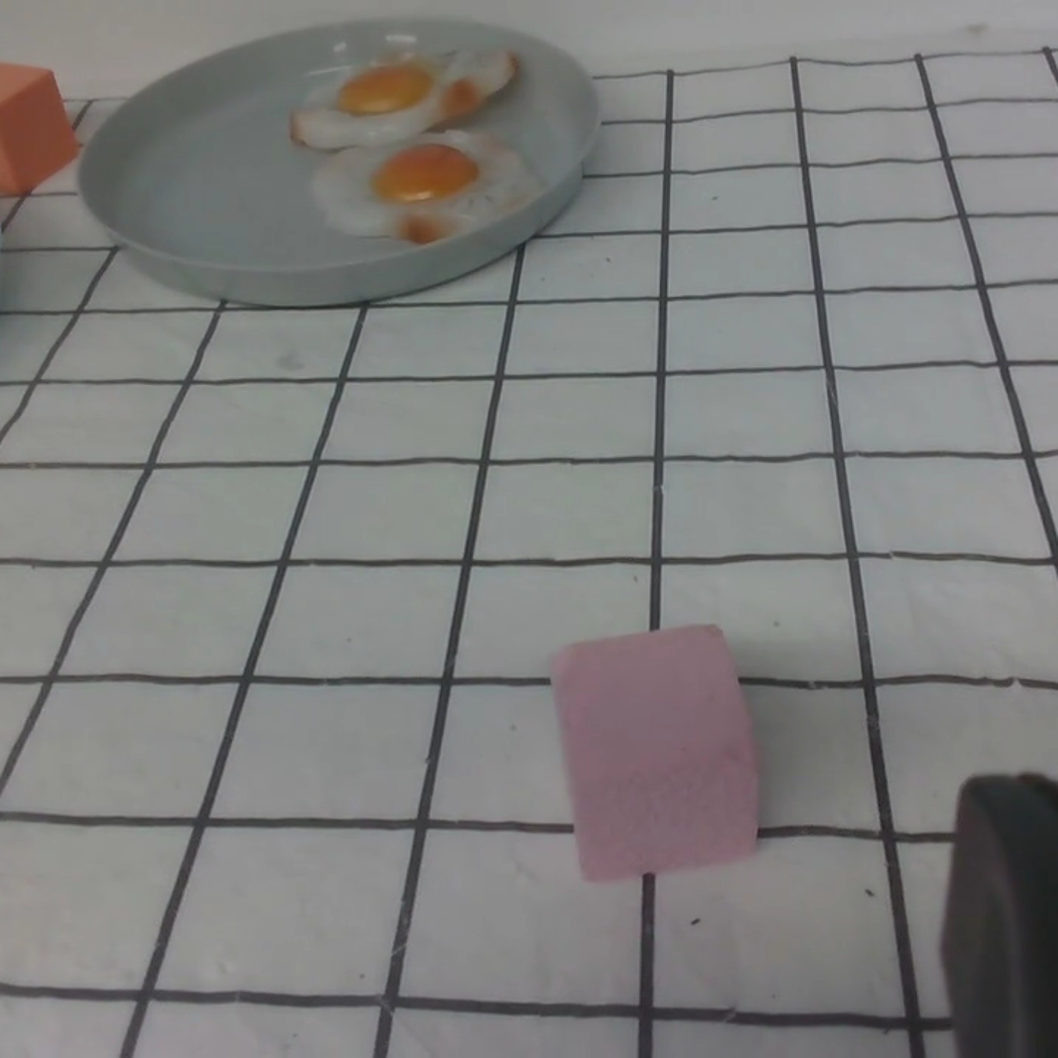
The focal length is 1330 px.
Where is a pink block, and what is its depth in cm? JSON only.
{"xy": [663, 751], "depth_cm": 24.7}
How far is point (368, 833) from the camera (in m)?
0.282
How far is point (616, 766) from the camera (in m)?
0.248
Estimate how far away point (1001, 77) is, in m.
0.508
